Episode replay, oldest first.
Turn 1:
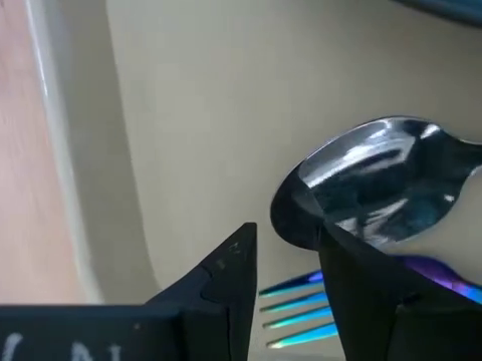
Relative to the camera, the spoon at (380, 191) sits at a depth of 109 millimeters.
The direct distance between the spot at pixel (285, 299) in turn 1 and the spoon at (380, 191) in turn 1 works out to 57 millimeters.
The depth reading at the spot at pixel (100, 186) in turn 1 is 134 millimeters.
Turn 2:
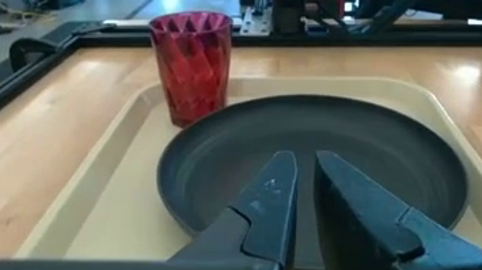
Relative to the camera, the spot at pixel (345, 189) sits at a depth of 83 millimeters.
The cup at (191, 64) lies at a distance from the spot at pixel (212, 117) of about 60 millimeters.
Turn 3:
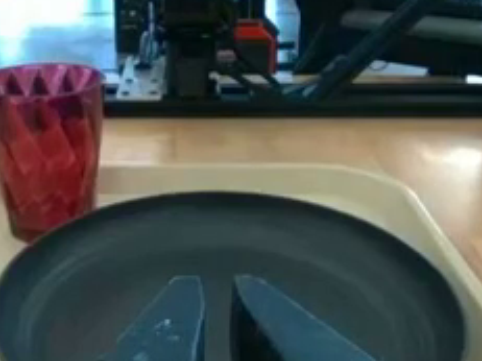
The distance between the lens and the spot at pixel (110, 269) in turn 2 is 37 millimeters.
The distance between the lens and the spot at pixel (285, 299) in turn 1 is 129 millimeters.
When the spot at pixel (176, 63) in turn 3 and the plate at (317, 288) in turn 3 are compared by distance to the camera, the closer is the plate at (317, 288) in turn 3.
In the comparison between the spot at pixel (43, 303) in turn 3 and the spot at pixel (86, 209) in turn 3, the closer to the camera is the spot at pixel (43, 303) in turn 3.
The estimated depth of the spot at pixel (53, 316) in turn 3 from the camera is 372 millimeters.
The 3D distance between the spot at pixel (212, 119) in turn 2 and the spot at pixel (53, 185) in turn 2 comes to 159 millimeters.
